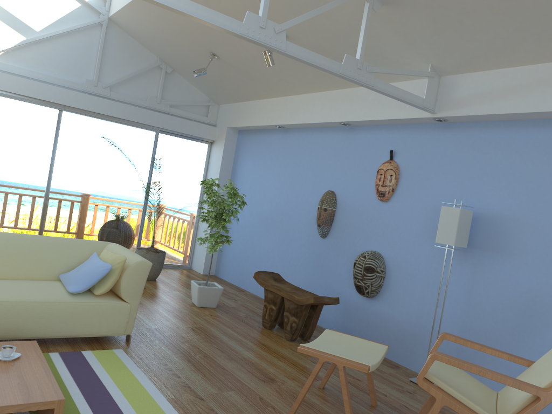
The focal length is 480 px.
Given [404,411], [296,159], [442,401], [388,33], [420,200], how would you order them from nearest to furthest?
[442,401] → [404,411] → [388,33] → [420,200] → [296,159]

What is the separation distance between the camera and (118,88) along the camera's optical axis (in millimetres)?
6457

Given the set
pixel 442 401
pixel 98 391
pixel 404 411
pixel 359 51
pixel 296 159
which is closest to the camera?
pixel 442 401

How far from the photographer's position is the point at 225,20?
2.88 m

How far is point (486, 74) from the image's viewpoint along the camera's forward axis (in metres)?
3.75

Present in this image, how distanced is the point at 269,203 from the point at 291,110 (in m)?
1.25

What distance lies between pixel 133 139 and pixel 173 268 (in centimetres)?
197

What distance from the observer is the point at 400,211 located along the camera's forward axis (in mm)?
4514

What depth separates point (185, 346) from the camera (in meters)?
3.81

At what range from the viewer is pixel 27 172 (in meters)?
5.91

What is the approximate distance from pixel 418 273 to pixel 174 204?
4044 mm

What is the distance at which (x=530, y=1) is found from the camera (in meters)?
2.98

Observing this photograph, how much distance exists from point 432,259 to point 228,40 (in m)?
3.17

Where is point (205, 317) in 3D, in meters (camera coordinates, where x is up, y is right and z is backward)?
(-1.10, -0.71, -4.77)

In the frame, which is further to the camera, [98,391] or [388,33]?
[388,33]

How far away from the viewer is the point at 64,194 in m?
6.19

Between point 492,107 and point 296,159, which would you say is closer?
point 492,107

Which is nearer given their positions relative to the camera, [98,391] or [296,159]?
[98,391]

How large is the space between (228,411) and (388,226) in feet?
8.09

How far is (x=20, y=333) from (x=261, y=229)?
3.54 metres

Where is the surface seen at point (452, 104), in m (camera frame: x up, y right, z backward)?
(0.85, 1.46, -3.97)

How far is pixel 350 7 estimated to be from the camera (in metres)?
3.83

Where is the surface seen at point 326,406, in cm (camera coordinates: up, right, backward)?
(-130, 33, -313)
